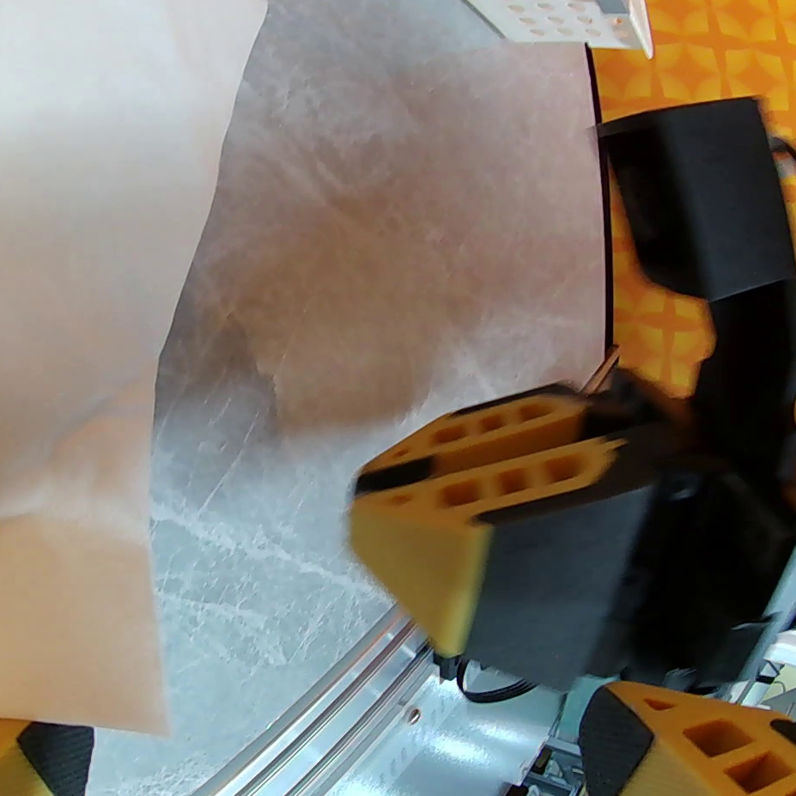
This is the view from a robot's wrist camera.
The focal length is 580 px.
How far from the camera would you say the white perforated basket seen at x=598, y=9 is? Roughly is fine. Use a full sentence.
The white perforated basket has a depth from the camera of 7 in.
Is the gripper more to the left than the white perforated basket is? Return a boolean.
true
